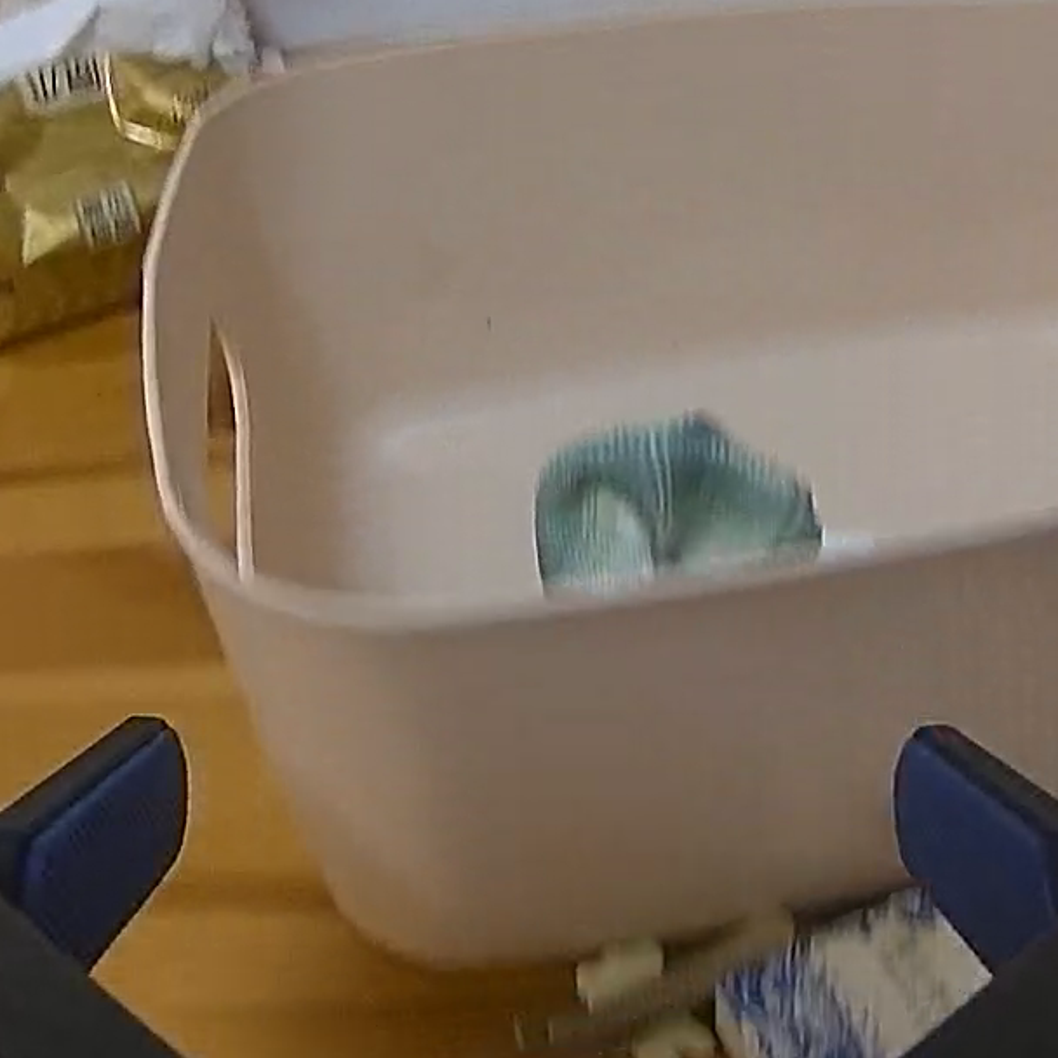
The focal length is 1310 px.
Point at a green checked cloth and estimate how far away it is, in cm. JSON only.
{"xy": [670, 505], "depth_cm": 25.2}
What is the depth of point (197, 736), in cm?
29.0
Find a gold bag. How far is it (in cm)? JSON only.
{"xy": [40, 200], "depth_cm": 40.6}
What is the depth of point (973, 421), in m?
0.363
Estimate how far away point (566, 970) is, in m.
0.239
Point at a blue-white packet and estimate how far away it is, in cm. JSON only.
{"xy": [850, 992], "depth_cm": 20.9}
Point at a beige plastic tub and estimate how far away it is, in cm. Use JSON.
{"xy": [893, 688], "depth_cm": 18.6}
